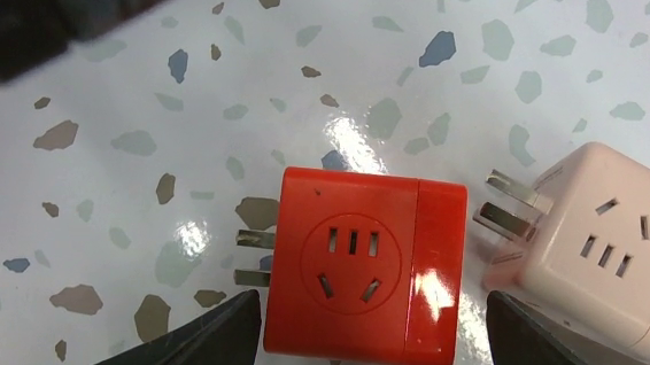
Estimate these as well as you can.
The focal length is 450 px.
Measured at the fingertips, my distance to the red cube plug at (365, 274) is 1.6 cm.
